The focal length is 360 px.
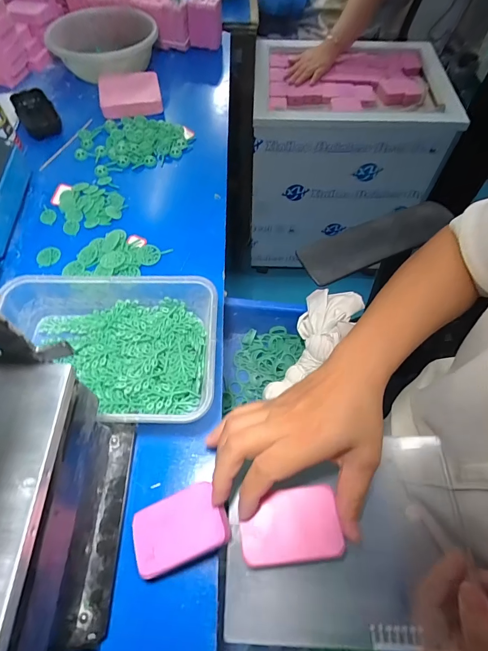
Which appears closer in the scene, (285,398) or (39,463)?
(39,463)

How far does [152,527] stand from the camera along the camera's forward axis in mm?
270

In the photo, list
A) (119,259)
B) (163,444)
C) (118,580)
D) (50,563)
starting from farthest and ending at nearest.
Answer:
1. (119,259)
2. (163,444)
3. (118,580)
4. (50,563)

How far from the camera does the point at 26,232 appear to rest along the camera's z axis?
45.5cm

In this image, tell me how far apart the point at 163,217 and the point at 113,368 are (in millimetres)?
229

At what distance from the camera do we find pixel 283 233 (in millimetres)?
1149

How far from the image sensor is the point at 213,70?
0.68 meters

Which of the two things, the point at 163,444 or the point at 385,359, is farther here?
the point at 163,444

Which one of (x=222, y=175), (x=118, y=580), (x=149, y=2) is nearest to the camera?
(x=118, y=580)

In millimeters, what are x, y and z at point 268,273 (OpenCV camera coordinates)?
(92, -195, 1345)

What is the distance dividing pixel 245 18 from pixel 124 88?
1.216 feet

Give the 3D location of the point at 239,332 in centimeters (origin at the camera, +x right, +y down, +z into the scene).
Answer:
(-0.6, 1.0, 53.5)

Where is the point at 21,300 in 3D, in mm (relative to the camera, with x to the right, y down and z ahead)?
(-231, -26, 370)

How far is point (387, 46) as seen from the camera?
104.9 centimetres

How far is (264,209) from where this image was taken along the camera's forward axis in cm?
107.4

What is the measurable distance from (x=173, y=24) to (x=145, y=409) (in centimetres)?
72.3

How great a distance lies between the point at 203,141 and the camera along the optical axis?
1.826 ft

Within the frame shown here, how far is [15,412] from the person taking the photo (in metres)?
0.18

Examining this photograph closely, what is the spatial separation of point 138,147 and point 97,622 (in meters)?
0.55

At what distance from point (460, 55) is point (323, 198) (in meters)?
1.50

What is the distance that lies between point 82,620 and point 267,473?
0.550 feet

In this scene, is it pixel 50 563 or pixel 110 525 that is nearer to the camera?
pixel 50 563

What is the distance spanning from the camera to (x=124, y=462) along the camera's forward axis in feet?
1.00
